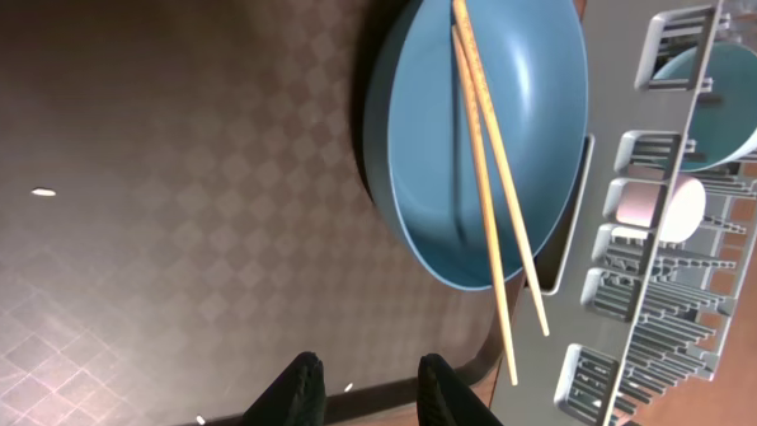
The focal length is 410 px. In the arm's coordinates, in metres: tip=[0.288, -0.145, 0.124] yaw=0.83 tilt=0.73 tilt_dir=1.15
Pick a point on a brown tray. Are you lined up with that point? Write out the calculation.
Brown tray: at (207, 260)
Spot straight below the gripper: (184, 248)
Gap right in the image ≈ 0.010 m
Gap up in the image ≈ -0.008 m
Image right, in the arm's axes = (cos(yaw), sin(yaw)) = (cos(0.83), sin(0.83)) = (0.675, 0.738)
Image up, in the arm's axes = (-sin(yaw), cos(yaw)) = (-0.738, 0.675)
Move = gap right * image right + gap up * image up = 0.010 * (0.675, 0.738) + (-0.008) * (-0.738, 0.675) = (0.013, 0.002) m
Goal = tip + move = (0.288, -0.145) + (0.013, 0.002) = (0.301, -0.143) m
Length of the move = sqrt(0.013^2 + 0.002^2) = 0.013 m
Lined up (within 0.02 m)? 0.013 < 0.02, so yes
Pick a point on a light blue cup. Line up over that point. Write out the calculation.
Light blue cup: at (729, 129)
Spot straight below the gripper: (184, 248)
Gap right in the image ≈ 0.431 m
Gap up in the image ≈ 0.059 m
Image right, in the arm's axes = (cos(yaw), sin(yaw)) = (cos(0.83), sin(0.83)) = (0.675, 0.738)
Image up, in the arm's axes = (-sin(yaw), cos(yaw)) = (-0.738, 0.675)
Move = gap right * image right + gap up * image up = 0.431 * (0.675, 0.738) + 0.059 * (-0.738, 0.675) = (0.247, 0.358) m
Goal = tip + move = (0.288, -0.145) + (0.247, 0.358) = (0.535, 0.213) m
Length of the move = sqrt(0.247^2 + 0.358^2) = 0.435 m
Already lined up (within 0.02 m)? 0.435 >= 0.02, so no
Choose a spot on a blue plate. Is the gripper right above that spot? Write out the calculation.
Blue plate: at (419, 167)
Spot straight below the gripper: (184, 248)
Gap right in the image ≈ 0.151 m
Gap up in the image ≈ 0.031 m
Image right, in the arm's axes = (cos(yaw), sin(yaw)) = (cos(0.83), sin(0.83)) = (0.675, 0.738)
Image up, in the arm's axes = (-sin(yaw), cos(yaw)) = (-0.738, 0.675)
Move = gap right * image right + gap up * image up = 0.151 * (0.675, 0.738) + 0.031 * (-0.738, 0.675) = (0.079, 0.132) m
Goal = tip + move = (0.288, -0.145) + (0.079, 0.132) = (0.367, -0.013) m
Length of the move = sqrt(0.079^2 + 0.132^2) = 0.154 m
Lined up (within 0.02 m)? 0.154 >= 0.02, so no
